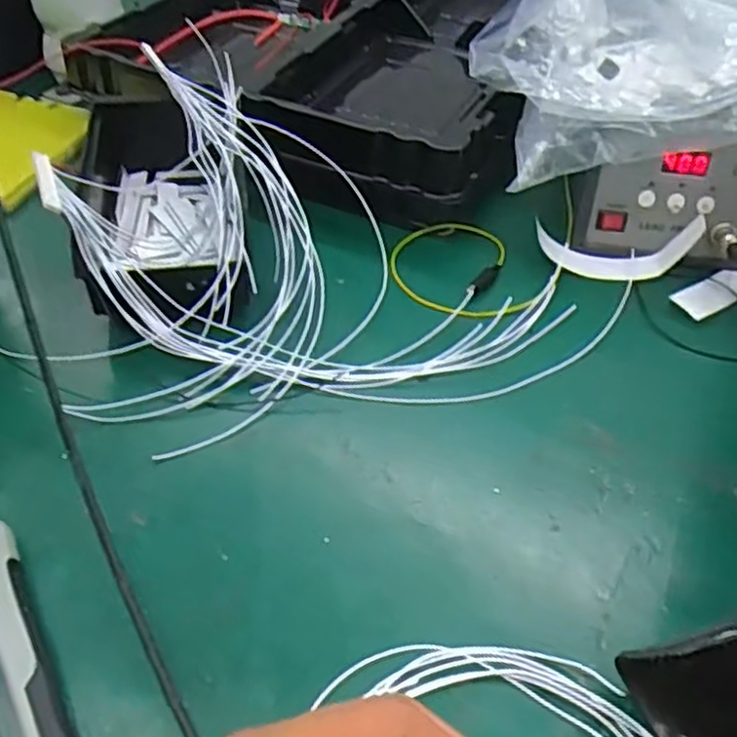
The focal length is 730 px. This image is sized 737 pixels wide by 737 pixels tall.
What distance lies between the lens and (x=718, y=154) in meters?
0.492

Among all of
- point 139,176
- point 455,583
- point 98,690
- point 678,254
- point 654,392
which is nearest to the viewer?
point 98,690

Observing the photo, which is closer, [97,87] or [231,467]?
[231,467]

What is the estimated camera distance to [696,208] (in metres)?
0.507

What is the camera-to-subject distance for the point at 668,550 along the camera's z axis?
365 mm

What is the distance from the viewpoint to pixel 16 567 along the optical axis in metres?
0.337

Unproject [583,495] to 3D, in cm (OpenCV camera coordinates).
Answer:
(11.4, 6.7, 38.9)

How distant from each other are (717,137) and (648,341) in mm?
140

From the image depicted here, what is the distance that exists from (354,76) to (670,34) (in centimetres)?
31.1

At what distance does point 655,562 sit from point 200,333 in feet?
0.929

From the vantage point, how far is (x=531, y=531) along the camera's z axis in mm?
374

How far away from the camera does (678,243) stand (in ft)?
1.639

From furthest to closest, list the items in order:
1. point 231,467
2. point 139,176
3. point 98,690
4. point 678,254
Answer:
point 139,176 → point 678,254 → point 231,467 → point 98,690

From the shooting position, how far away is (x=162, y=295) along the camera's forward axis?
441mm

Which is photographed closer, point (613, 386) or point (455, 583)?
point (455, 583)

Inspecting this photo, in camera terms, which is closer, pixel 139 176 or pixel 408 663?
pixel 408 663

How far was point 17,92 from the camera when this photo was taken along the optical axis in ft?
2.167

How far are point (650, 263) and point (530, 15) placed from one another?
0.606 ft

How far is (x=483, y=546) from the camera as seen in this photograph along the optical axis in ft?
1.205

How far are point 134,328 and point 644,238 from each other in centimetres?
35.2

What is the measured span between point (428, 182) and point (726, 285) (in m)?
0.216

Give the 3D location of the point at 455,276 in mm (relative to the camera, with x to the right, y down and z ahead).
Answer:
(60, -64, 509)

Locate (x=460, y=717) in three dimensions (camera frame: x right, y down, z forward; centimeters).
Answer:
(3.9, 14.6, 30.8)
